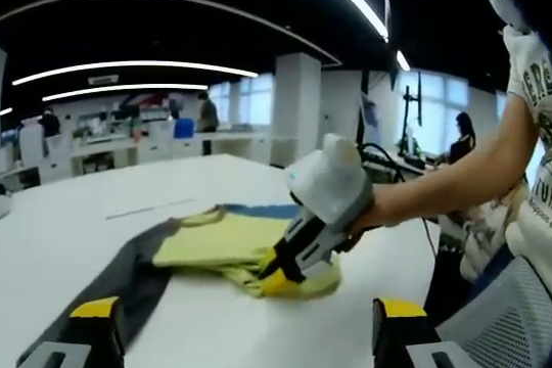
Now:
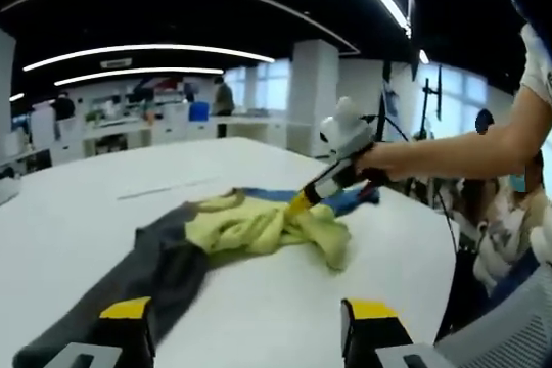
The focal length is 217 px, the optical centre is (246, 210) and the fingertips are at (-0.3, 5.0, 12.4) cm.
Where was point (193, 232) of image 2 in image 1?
[175, 246]
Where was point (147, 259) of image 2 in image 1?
[126, 269]
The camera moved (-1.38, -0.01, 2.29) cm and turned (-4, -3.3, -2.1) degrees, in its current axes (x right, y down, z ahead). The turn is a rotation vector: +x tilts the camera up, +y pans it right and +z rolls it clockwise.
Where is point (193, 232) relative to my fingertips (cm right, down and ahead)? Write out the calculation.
Match in image 1: (175, 246)
Lens distortion: small
Corrected for the turn = (175, 246) rotated by (4, 3.3, 2.1) degrees = (188, 228)
Shift in x = 188 - 193 = -5 px, too small to triangulate
Estimated depth ≈ 32.5 cm
Right of the camera ≈ -8.1 cm
Down from the camera ≈ 3.3 cm
From the fingertips = (right, down, depth) - fingertips = (-8.1, 3.3, 32.5) - (-0.3, 5.0, 12.4) = (-7.8, -1.7, 20.1) cm
Between the fingers? no
